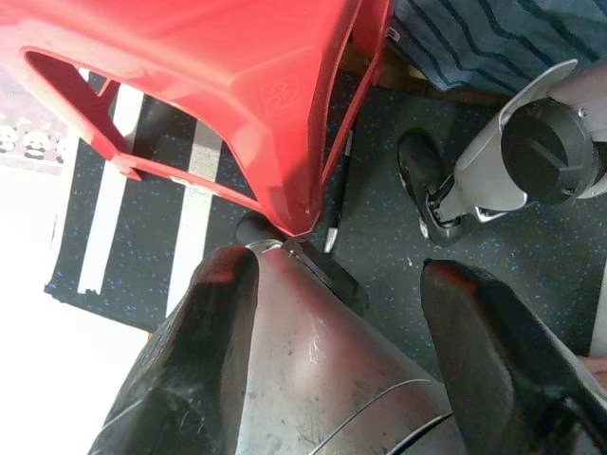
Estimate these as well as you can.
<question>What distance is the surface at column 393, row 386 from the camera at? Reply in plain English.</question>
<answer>Around 107 mm.</answer>
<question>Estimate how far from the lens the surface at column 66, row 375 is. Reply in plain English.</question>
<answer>The surface at column 66, row 375 sits about 676 mm away.</answer>
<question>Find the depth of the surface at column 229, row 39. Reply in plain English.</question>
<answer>It's roughly 200 mm from the lens.</answer>
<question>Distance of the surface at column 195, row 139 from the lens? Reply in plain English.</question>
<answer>It's about 668 mm away.</answer>
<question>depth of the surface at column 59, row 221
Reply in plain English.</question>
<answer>About 652 mm.</answer>
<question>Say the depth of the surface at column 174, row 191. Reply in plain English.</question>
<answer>The surface at column 174, row 191 sits about 659 mm away.</answer>
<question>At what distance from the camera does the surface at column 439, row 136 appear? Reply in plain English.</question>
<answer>The depth is 675 mm.</answer>
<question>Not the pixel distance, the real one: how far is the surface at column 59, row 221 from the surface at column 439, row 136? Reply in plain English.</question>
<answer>They're about 669 mm apart.</answer>
